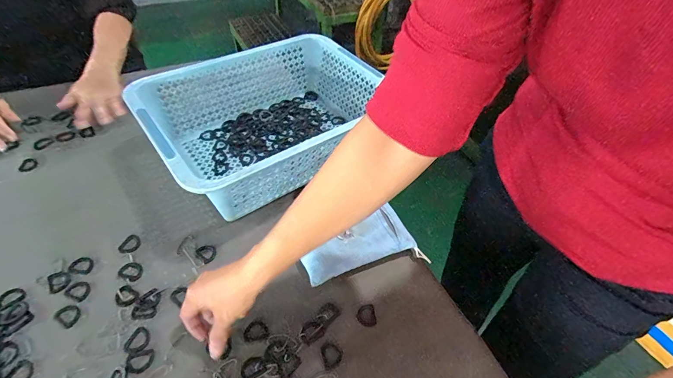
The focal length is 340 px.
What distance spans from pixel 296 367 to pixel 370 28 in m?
1.458

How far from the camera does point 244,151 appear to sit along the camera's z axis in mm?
640

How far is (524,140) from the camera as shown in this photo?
39.2cm

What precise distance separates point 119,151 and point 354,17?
4.085 ft

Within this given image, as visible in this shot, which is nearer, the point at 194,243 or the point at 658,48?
the point at 658,48

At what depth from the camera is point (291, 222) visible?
1.150 ft

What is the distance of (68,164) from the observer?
0.611 metres

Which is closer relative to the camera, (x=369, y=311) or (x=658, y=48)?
(x=658, y=48)

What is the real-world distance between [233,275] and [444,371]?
0.912ft

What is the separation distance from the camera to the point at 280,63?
0.714 m

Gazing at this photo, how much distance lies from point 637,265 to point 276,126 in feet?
1.966

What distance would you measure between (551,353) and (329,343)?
11.83 inches

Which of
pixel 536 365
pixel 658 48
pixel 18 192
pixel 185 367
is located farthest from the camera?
pixel 18 192

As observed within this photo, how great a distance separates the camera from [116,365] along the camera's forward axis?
0.396m

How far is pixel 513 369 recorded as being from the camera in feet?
1.476

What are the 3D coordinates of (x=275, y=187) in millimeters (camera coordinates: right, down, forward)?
(-93, -2, 531)

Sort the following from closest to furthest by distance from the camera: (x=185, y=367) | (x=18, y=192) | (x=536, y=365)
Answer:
(x=185, y=367) < (x=536, y=365) < (x=18, y=192)

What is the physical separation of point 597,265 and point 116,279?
0.597 metres

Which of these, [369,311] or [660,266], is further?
[369,311]

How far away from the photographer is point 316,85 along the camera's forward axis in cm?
76.6

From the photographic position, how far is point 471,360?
0.407 metres

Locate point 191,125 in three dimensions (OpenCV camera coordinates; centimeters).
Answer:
(-27.2, -12.1, 65.5)

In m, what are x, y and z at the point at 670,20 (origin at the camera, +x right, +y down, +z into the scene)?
(0.158, -0.080, 0.153)
